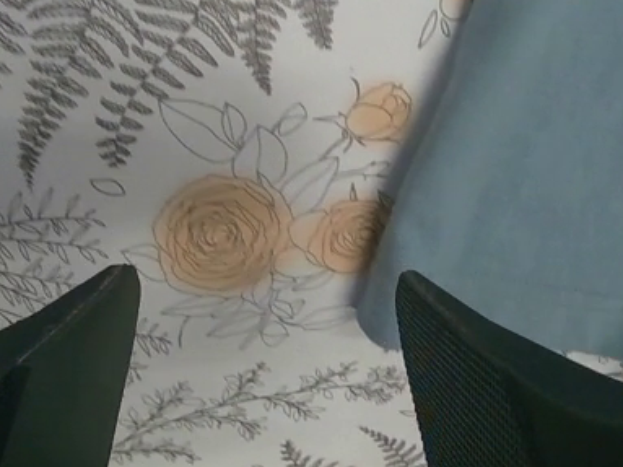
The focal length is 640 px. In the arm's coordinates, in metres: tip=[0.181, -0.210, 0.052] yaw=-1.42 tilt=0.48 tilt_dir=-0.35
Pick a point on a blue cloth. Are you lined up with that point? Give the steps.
Blue cloth: pixel (599, 179)
Going straight down, the gripper lands at: (230, 210)
Error right in the image ≈ 0.120 m
Error up in the image ≈ -0.001 m
Image right, in the arm's axes = (cos(yaw), sin(yaw)) = (cos(-1.42), sin(-1.42)) = (0.150, -0.989)
Image up, in the arm's axes = (-sin(yaw), cos(yaw)) = (0.989, 0.150)
Move = error right × image right + error up × image up = 0.120 × (0.150, -0.989) + (-0.001) × (0.989, 0.150) = (0.017, -0.119) m
Target = tip + move = (0.181, -0.210) + (0.017, -0.119) = (0.198, -0.329) m
Length of the move = √(0.017² + (-0.119)²) = 0.120 m
Lined up (within 0.02 m)? 0.120 ≥ 0.02, so no
